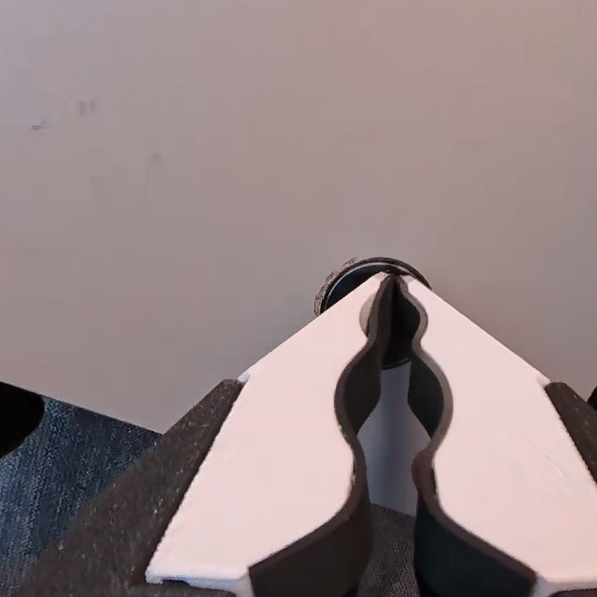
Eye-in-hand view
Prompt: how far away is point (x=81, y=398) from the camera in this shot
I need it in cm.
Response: About 16.7 centimeters

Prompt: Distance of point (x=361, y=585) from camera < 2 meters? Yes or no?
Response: Yes

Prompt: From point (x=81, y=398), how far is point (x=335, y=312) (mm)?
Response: About 91 millimeters

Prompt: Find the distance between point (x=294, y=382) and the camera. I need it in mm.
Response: About 97 millimeters

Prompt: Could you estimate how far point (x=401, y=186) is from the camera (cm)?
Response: About 13.9 centimeters

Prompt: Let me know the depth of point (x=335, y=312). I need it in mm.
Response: About 117 millimeters

